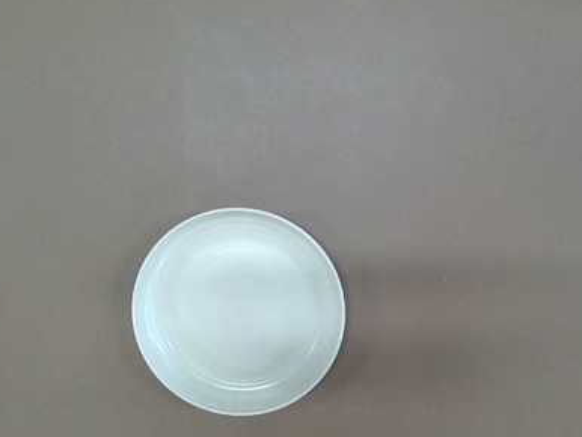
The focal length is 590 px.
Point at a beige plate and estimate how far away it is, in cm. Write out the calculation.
Location: (238, 312)
Opposite edges: (131, 311), (346, 311)
Apparent size = 346 − 131 = 215 px
Real size ≈ 20.0 cm
Distance from the camera = focal length × real size / apparent size = 590 × 20.0 / 215 = 54.9 cm
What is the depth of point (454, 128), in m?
0.54
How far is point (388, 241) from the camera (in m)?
0.55
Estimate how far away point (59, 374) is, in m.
0.58
